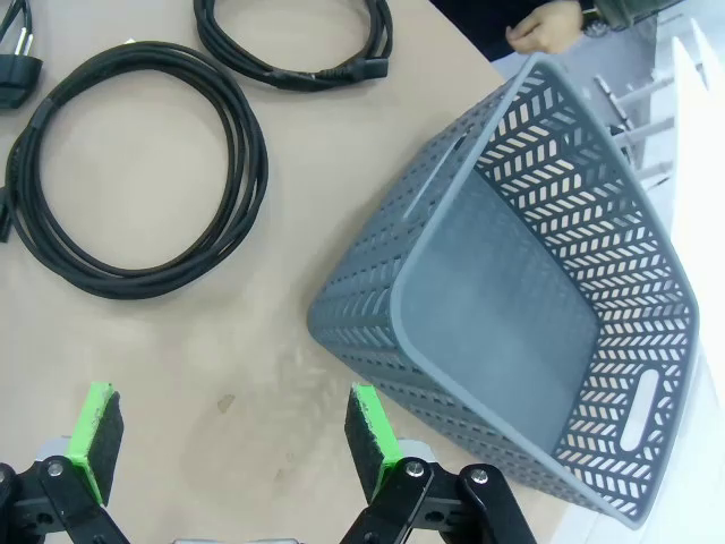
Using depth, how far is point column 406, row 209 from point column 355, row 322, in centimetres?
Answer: ~6.7 centimetres
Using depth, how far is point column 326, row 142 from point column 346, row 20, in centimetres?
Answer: ~12.4 centimetres
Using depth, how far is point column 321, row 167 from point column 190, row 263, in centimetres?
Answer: ~11.3 centimetres
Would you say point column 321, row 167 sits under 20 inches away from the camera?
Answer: Yes
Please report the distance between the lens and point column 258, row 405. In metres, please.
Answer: Looks like 0.241 metres.
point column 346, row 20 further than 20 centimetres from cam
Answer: Yes
